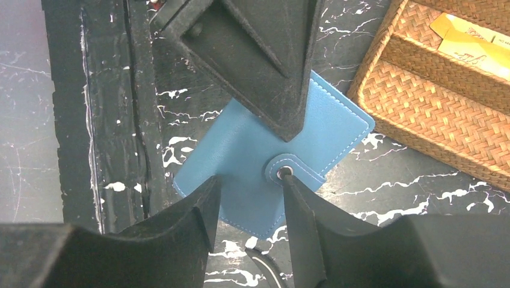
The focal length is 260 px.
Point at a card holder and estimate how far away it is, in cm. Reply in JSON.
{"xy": [241, 153], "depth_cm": 14.7}
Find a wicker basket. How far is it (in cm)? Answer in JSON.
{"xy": [436, 102], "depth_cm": 31.7}
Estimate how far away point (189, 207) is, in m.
0.093
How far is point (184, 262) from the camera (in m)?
0.067
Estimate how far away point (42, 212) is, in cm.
36.8
